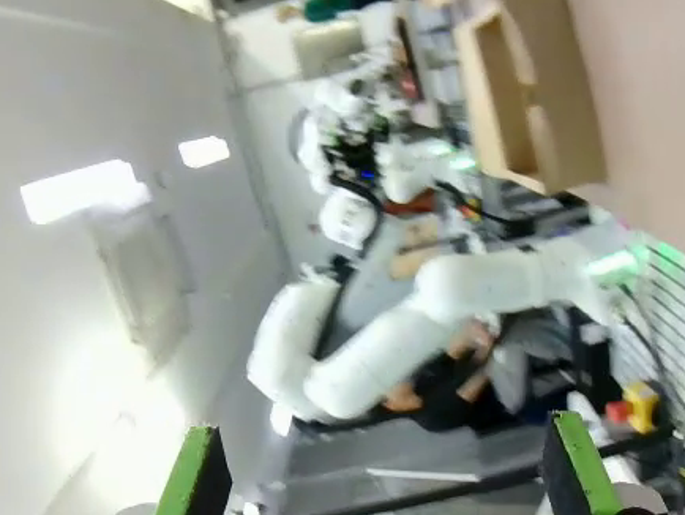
**Question:** Okay, the spot at (43, 117) versus the spot at (199, 304): which one's closer to the camera?
**Answer:** the spot at (43, 117)

**Question:** Range to the spot at (461, 209)?
**Answer:** 275 cm

**Question:** Estimate, in the real 3D scene, the distance from the spot at (43, 117) to the spot at (461, 209).
**Answer:** 213 cm

**Question:** Tell me how far into the scene the spot at (467, 182) sits, measured from the camera.
**Answer:** 250 cm

